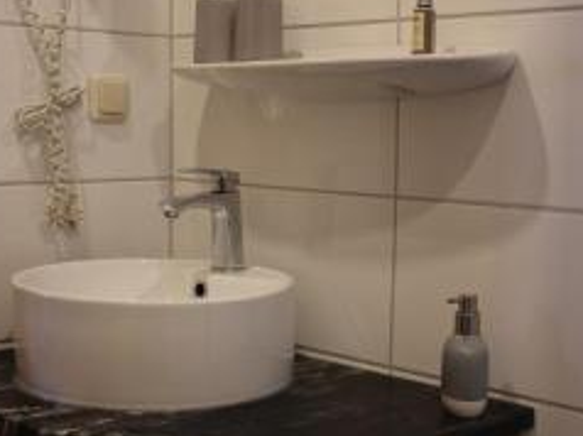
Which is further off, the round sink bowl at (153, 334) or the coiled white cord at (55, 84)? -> the coiled white cord
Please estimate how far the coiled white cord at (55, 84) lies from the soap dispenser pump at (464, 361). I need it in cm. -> approximately 82.2 cm
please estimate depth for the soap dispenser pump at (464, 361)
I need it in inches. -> approximately 71.0 in
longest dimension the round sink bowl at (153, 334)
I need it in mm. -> approximately 374 mm
